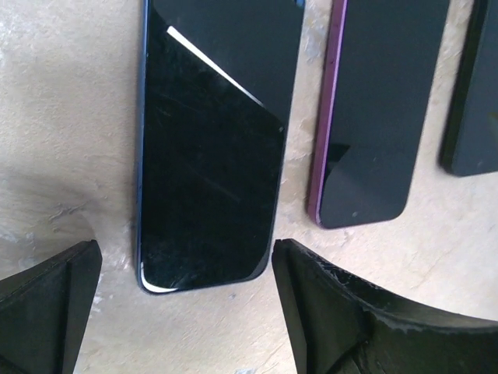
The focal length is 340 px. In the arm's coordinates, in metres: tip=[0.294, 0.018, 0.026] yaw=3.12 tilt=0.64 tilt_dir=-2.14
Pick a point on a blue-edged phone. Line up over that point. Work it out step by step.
Blue-edged phone: pixel (214, 156)
Spot straight below the gripper: (180, 237)
Gap right in the image ≈ 0.015 m
Gap up in the image ≈ 0.038 m
Image right, in the arm's axes = (cos(yaw), sin(yaw)) = (cos(3.12), sin(3.12)) = (-1.000, 0.022)
Image up, in the arm's axes = (-sin(yaw), cos(yaw)) = (-0.022, -1.000)
Move = gap right × image right + gap up × image up = 0.015 × (-1.000, 0.022) + 0.038 × (-0.022, -1.000) = (-0.016, -0.038) m
Target = tip + move = (0.294, 0.018) + (-0.016, -0.038) = (0.278, -0.020) m
Length of the move = √((-0.016)² + (-0.038)²) = 0.041 m
Lined up before moving (within 0.02 m)? 0.041 ≥ 0.02, so no
